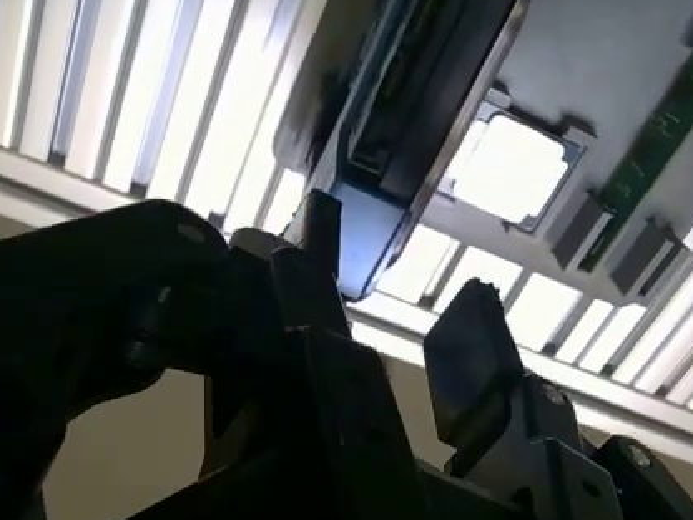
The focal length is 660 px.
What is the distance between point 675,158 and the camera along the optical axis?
0.911 ft

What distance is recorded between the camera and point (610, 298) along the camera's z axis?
1.115 feet

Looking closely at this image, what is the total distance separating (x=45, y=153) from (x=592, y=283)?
0.279m

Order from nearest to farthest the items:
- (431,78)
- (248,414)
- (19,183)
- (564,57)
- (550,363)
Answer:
(248,414)
(431,78)
(564,57)
(19,183)
(550,363)

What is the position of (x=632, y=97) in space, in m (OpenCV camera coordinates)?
(0.128, -0.073, 0.293)

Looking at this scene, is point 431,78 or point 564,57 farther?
point 564,57

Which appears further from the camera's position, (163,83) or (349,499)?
(163,83)

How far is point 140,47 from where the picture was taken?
298mm

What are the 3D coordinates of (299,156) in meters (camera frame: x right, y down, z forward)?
(-0.021, -0.048, 0.312)

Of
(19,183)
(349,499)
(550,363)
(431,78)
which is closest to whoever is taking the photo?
(349,499)

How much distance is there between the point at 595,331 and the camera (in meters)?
0.361

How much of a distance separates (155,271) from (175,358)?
13mm

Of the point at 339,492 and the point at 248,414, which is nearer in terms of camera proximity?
the point at 339,492

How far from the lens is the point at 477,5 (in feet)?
0.467

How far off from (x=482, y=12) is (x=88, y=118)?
8.94 inches

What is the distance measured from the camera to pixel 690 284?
345mm

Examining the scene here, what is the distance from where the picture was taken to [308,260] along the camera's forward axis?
11.4 cm

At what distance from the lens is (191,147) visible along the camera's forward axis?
0.319m

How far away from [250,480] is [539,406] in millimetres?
55

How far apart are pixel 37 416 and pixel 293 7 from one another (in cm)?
25.5

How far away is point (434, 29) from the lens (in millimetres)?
145

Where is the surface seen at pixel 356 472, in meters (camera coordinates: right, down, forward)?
(0.001, 0.023, 0.071)

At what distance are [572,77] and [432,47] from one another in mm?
168
